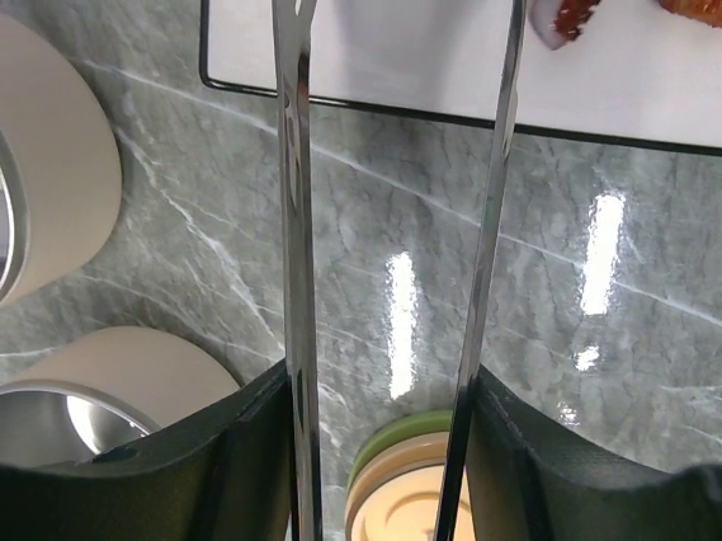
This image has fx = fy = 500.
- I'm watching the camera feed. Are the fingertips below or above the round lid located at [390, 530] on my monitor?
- The fingertips appear above the round lid located at [390, 530] in the picture.
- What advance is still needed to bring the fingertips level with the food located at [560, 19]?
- 9.4 centimetres from the fingertips.
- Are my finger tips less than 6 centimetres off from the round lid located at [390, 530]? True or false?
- false
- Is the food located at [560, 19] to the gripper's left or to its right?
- Should be right.
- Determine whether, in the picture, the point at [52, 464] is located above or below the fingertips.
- In the picture, the point at [52, 464] is below the fingertips.
